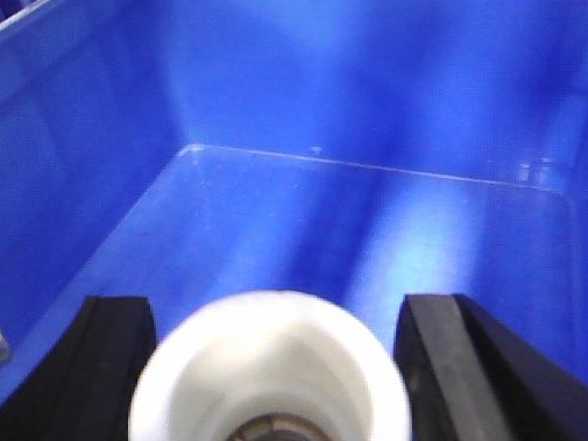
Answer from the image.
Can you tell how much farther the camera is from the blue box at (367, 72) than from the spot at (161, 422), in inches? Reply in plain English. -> I'd say 12 in.
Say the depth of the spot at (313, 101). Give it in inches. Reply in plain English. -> It's about 16 in away.
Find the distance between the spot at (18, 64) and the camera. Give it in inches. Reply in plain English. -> Roughly 12 in.
